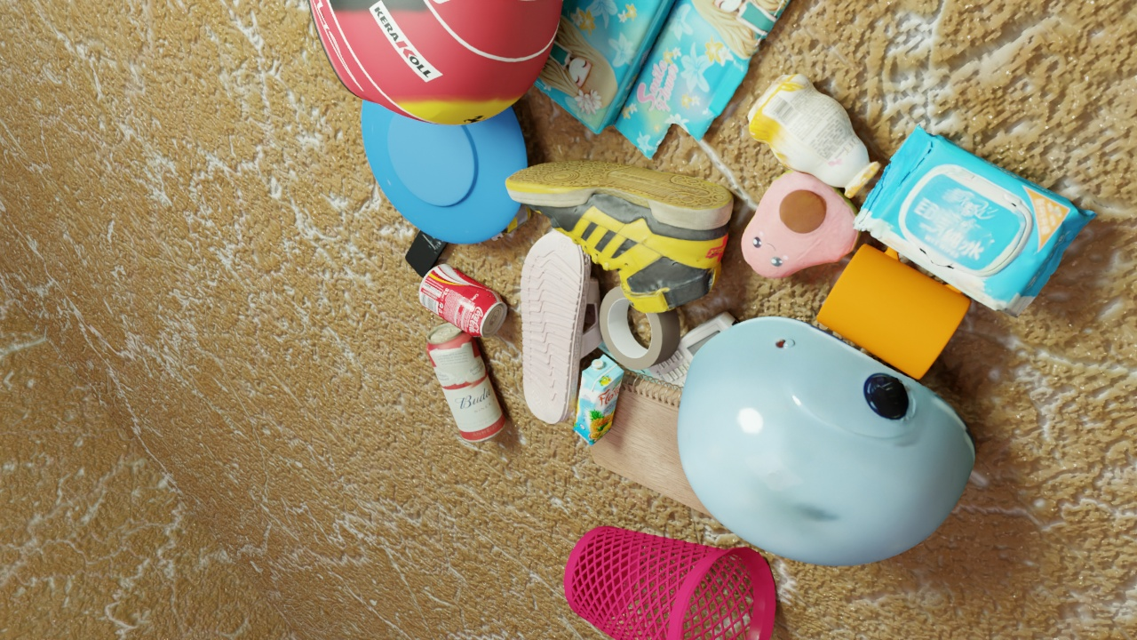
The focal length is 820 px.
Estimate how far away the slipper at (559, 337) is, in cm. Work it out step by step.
Opposite edges: (553, 228), (559, 422)
Real size across the line of sight ≈ 22.6 cm
Size in the image = √((559 − 553)² + (422 − 228)²) = 194 px
Depth = focal length × real size ÷ size in the image = 820 × 22.6 ÷ 194 = 95.5 cm
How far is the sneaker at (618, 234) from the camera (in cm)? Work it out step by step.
Opposite edges: (508, 192), (728, 233)
Real size across the line of sight ≈ 22.4 cm
Size in the image = √((728 − 508)² + (233 − 192)²) = 224 px
Depth = focal length × real size ÷ size in the image = 820 × 22.4 ÷ 224 = 82.0 cm
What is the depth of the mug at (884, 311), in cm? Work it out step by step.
Opposite edges: (840, 275), (948, 342)
Real size across the line of sight ≈ 10.6 cm
Size in the image = √((948 − 840)² + (342 − 275)²) = 127 px
Depth = focal length × real size ÷ size in the image = 820 × 10.6 ÷ 127 = 68.4 cm
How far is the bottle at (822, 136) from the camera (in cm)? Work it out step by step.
Opposite edges: (765, 90), (867, 183)
Real size across the line of sight ≈ 11.1 cm
Size in the image = √((867 − 765)² + (183 − 90)²) = 138 px
Depth = focal length × real size ÷ size in the image = 820 × 11.1 ÷ 138 = 66.0 cm
